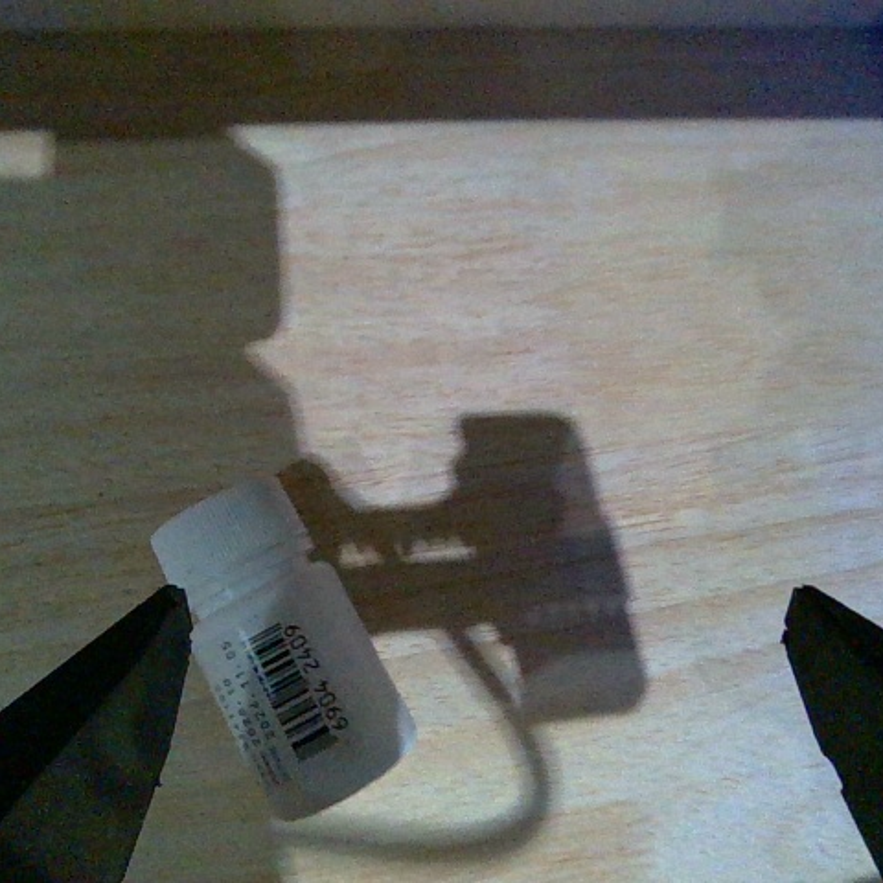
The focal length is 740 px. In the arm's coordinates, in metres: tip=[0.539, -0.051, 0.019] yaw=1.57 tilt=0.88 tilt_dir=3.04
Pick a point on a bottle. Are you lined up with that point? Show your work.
Bottle: pixel (286, 672)
Going straight down, the gripper lands at: (425, 648)
Offset right in the picture ≈ -0.027 m
Offset up in the picture ≈ -0.007 m
Picture right, in the arm's axes = (cos(yaw), sin(yaw)) = (cos(1.57), sin(1.57)) = (0.001, 1.000)
Picture up, in the arm's axes = (-sin(yaw), cos(yaw)) = (-1.000, 0.001)
Move = offset right × picture right + offset up × picture up = -0.027 × (0.001, 1.000) + (-0.007) × (-1.000, 0.001) = (0.007, -0.027) m
New position = tip + move = (0.539, -0.051) + (0.007, -0.027) = (0.546, -0.078) m
Length of the move = √(0.007² + (-0.027)²) = 0.028 m
Lined up (within 0.02 m)? 0.028 ≥ 0.02, so no
